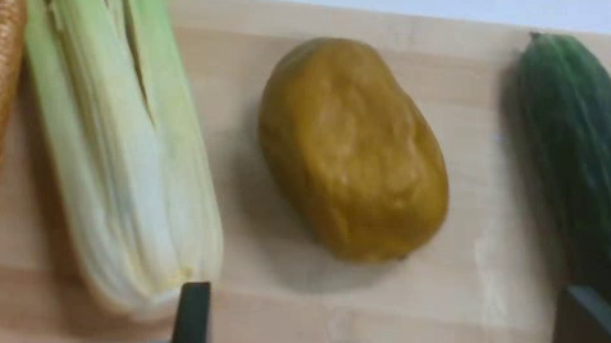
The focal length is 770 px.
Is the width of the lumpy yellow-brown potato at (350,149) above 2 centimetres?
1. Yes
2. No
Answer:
1
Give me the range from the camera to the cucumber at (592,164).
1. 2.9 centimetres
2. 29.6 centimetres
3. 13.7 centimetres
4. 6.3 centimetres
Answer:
2
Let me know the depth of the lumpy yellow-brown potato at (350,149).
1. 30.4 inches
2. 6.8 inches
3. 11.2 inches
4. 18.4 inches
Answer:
3
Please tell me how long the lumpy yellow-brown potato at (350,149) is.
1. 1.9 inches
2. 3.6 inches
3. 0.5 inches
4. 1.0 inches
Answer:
2
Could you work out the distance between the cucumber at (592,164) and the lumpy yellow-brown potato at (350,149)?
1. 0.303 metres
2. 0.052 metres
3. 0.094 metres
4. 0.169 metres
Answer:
3
